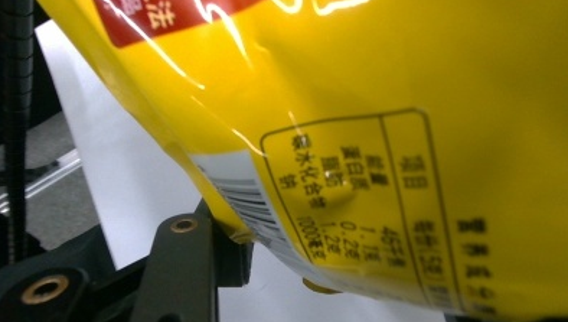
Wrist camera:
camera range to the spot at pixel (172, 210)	0.176 m
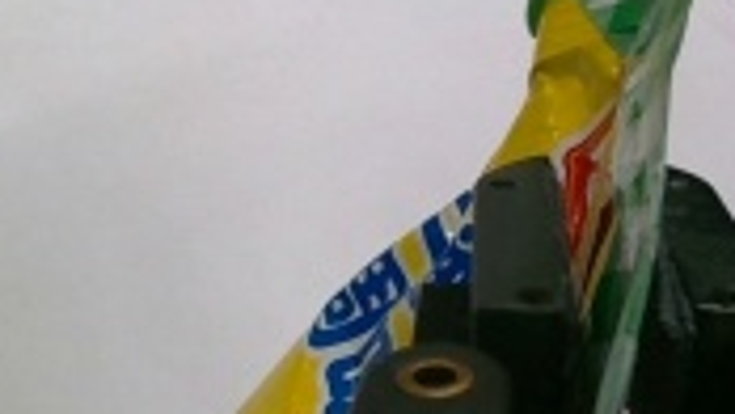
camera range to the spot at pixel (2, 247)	0.266 m
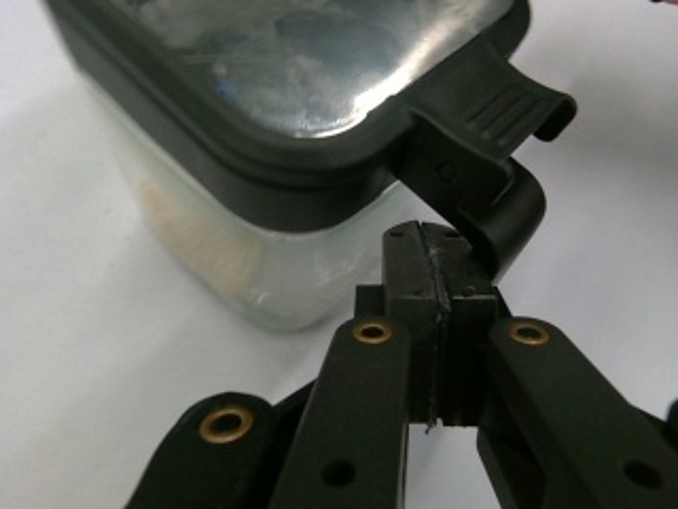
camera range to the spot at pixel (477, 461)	0.132 m
